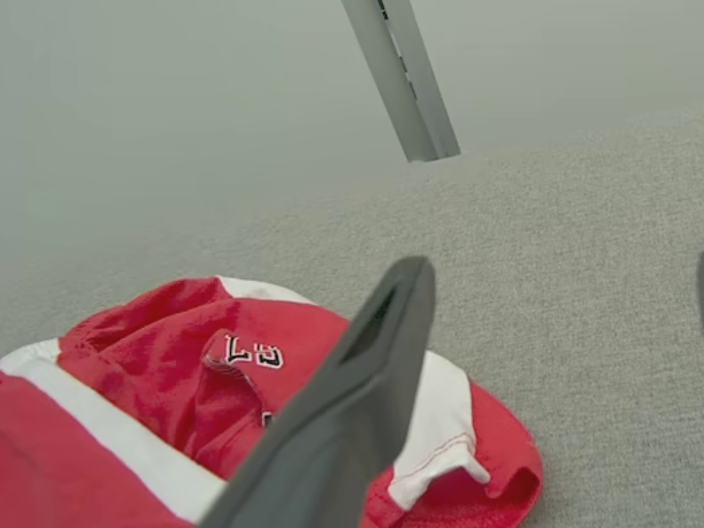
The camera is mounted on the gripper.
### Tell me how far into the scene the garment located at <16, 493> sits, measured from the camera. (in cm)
26.9 centimetres.

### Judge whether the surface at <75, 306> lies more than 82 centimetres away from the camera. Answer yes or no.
No.

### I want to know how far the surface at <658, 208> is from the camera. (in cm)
34.4 centimetres.

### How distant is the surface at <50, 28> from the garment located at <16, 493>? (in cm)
80.5 centimetres.

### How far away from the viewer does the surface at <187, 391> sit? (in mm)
319 millimetres.

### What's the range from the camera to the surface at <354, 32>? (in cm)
82.1 centimetres.

